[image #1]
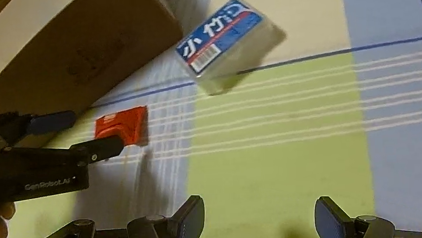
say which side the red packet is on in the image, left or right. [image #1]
left

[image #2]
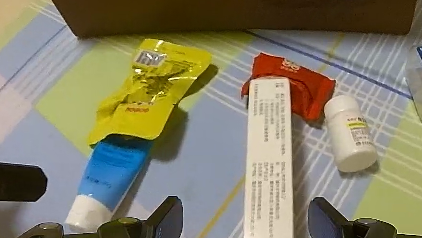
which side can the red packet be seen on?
right

